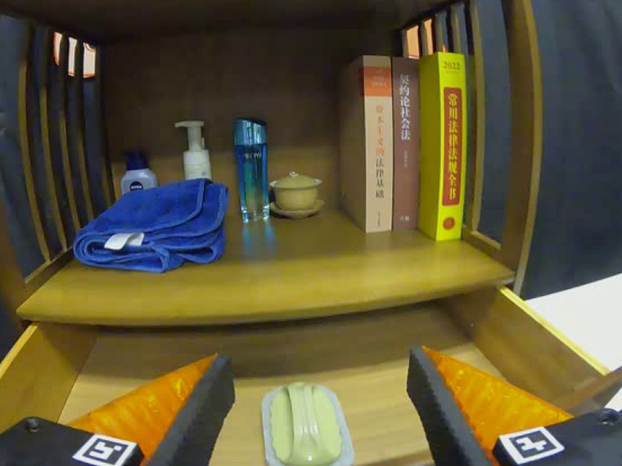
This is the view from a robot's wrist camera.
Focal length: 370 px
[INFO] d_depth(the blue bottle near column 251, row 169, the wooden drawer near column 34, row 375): 0.313 m
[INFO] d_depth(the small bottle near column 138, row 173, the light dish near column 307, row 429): 0.281 m
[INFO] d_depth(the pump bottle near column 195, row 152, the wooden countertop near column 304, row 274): 0.178 m
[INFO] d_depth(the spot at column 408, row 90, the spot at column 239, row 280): 0.081 m
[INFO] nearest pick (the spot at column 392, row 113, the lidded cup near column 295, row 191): the spot at column 392, row 113
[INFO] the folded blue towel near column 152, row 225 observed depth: 0.418 m
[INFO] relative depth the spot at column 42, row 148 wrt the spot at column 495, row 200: -0.635 m
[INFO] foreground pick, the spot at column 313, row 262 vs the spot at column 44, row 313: the spot at column 44, row 313
